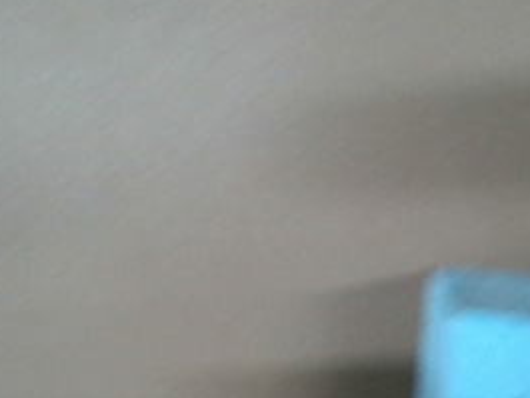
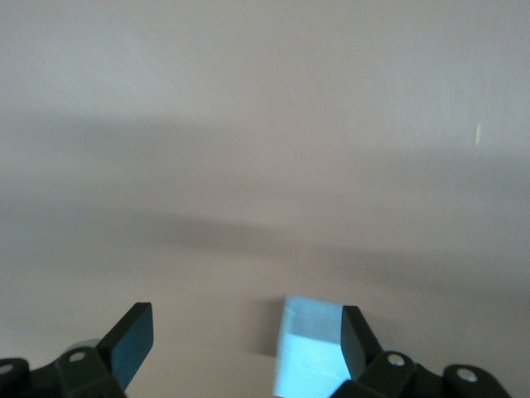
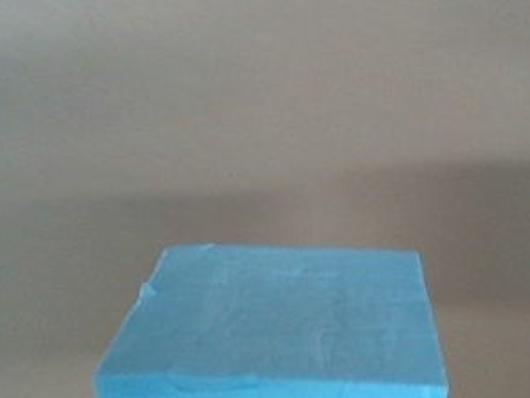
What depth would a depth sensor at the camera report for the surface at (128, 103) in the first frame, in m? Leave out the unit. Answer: 0.244
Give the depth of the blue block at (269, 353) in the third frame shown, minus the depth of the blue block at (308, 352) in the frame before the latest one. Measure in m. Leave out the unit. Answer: -0.164
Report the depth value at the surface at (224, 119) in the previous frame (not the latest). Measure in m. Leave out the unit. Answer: 0.257
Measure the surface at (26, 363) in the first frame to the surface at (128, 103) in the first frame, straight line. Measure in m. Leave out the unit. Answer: 0.092
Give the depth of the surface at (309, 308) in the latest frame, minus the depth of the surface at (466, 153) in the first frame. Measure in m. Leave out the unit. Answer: -0.088
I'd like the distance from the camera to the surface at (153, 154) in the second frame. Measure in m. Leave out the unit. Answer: 0.270
